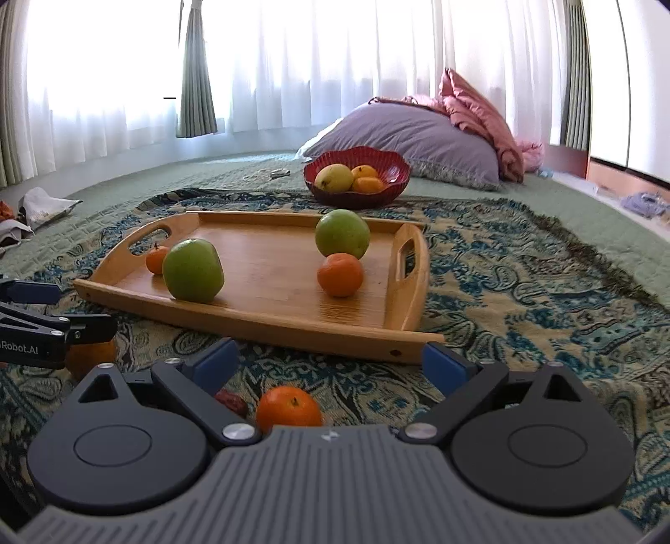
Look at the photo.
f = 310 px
Need depth of pixel (346, 76) from the camera.

1447mm

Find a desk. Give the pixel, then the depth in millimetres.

Not in frame

Locate a small orange and estimate the distance from the camera (millimetres).

(289, 408), 148mm

